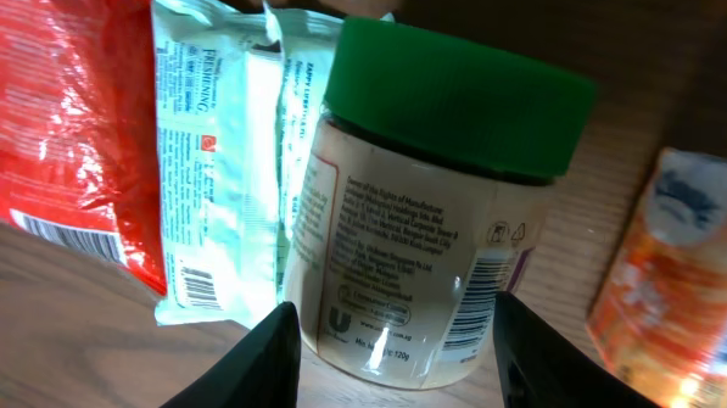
Input: Which is closer, the red snack packet @ (79, 180) or the jar @ (451, 126), to the gripper fingertips?
Output: jar
